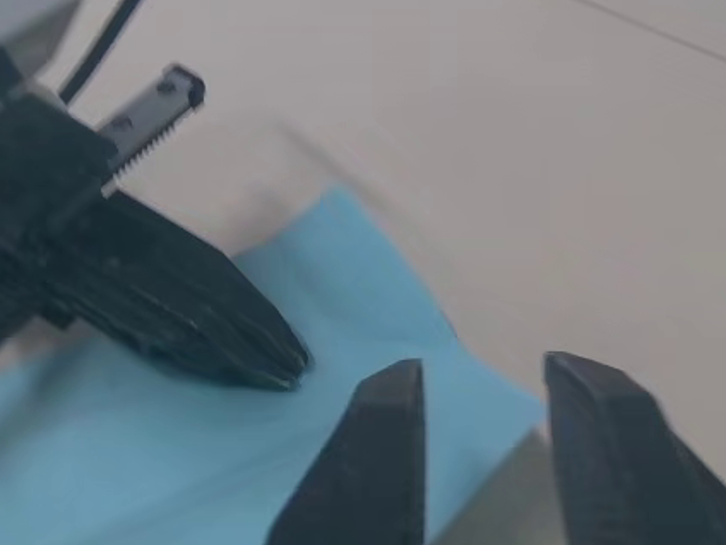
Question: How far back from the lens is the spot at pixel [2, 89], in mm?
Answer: approximately 157 millimeters

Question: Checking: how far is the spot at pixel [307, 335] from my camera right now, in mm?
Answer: approximately 193 millimeters

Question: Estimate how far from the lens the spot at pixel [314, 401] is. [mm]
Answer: approximately 180 millimeters

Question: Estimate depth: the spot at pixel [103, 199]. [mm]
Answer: approximately 185 millimeters

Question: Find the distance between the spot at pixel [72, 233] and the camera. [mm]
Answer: approximately 178 millimeters

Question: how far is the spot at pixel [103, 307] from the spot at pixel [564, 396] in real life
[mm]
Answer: approximately 129 millimeters

